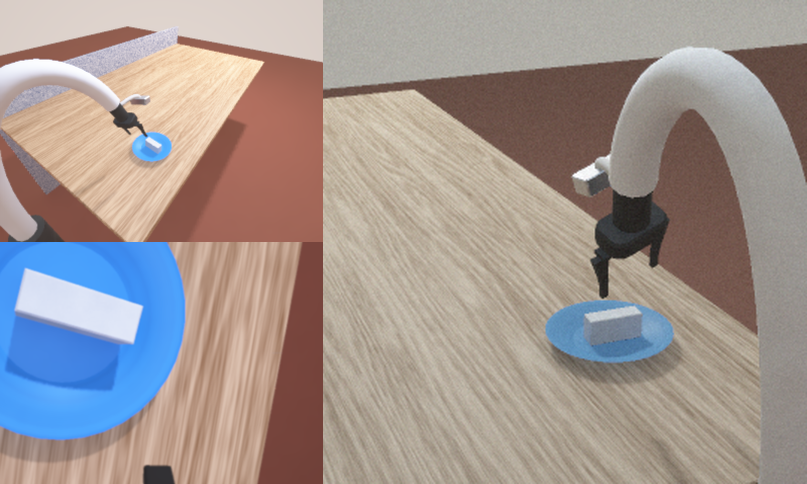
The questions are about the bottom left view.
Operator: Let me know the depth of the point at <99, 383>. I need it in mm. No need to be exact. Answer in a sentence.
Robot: From the viewpoint of this photo, the point at <99, 383> is 232 mm away.
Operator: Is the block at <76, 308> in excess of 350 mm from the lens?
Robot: no
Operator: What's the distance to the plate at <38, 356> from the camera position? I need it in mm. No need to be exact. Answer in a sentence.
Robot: The plate at <38, 356> lies at roughly 215 mm from the camera.
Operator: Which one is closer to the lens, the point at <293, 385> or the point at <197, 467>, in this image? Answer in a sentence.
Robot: The nearer to the camera, of the point at <293, 385> and the point at <197, 467>, is the point at <197, 467>.
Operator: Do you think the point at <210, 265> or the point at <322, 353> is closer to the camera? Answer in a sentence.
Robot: When the point at <210, 265> and the point at <322, 353> are compared by distance to the camera, the closer is the point at <210, 265>.
